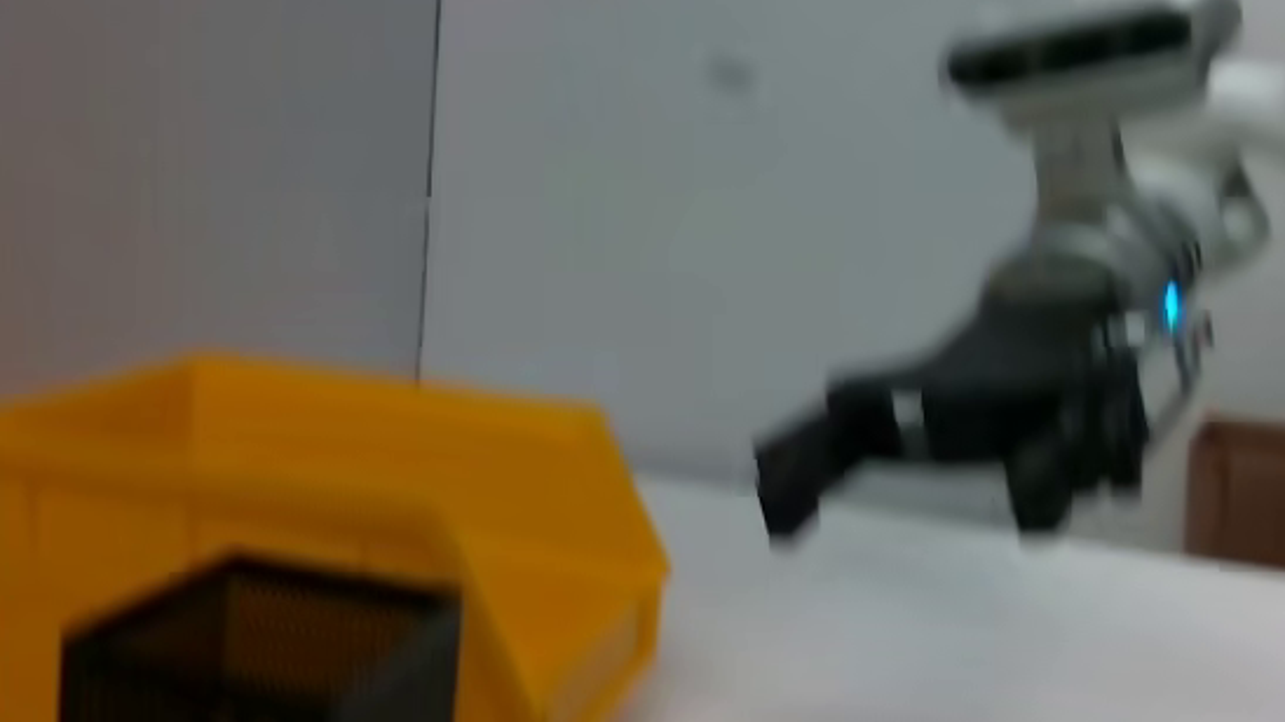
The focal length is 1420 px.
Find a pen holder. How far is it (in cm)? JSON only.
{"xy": [261, 683], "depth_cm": 32.0}
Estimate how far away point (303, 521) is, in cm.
44.4
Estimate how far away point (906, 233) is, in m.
0.872
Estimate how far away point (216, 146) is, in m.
0.717
